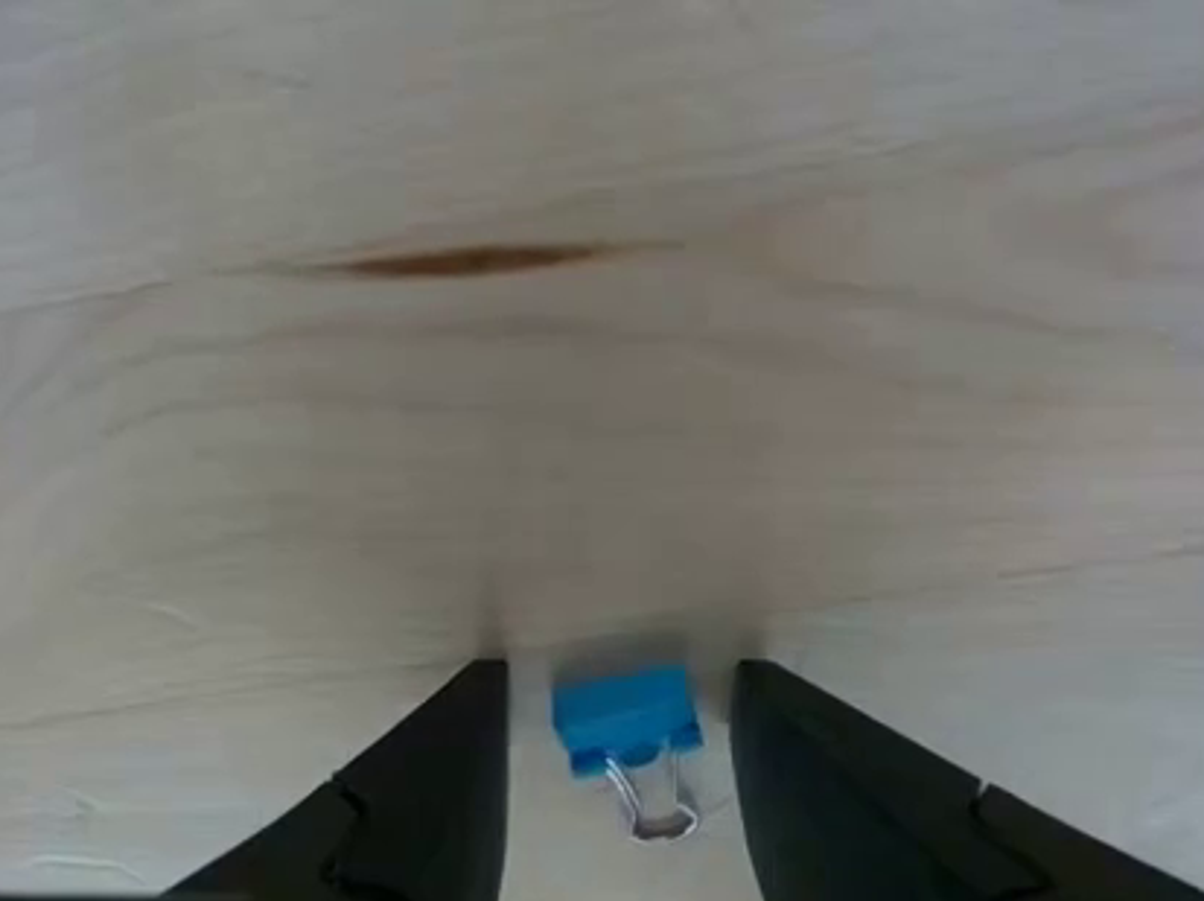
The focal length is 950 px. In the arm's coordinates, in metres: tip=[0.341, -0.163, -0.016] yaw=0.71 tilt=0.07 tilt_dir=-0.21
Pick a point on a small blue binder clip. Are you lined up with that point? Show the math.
Small blue binder clip: at (622, 715)
Spot straight below the gripper: (594, 699)
Error right in the image ≈ 0.002 m
Error up in the image ≈ 0.001 m
Image right, in the arm's axes = (cos(yaw), sin(yaw)) = (cos(0.71), sin(0.71)) = (0.758, 0.652)
Image up, in the arm's axes = (-sin(yaw), cos(yaw)) = (-0.652, 0.758)
Move = error right × image right + error up × image up = 0.002 × (0.758, 0.652) + 0.001 × (-0.652, 0.758) = (0.001, 0.002) m
New position = tip + move = (0.341, -0.163) + (0.001, 0.002) = (0.342, -0.161) m
Length of the move = √(0.001² + 0.002²) = 0.002 m
Lined up (within 0.02 m)? 0.002 < 0.02, so yes
